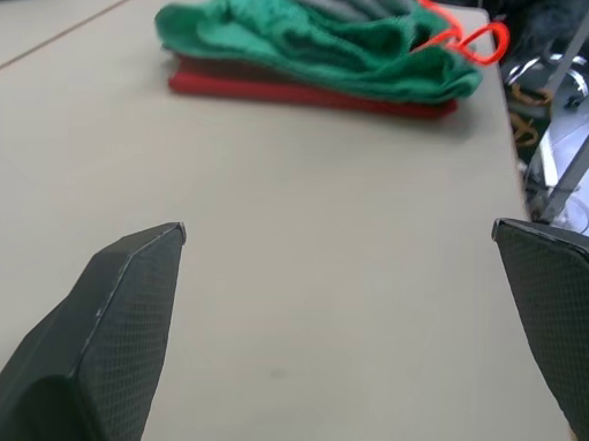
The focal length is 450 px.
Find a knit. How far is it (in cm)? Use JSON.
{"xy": [251, 23], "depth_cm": 36.0}
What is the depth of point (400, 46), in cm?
34.7
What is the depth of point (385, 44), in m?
0.359
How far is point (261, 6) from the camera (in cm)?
38.4
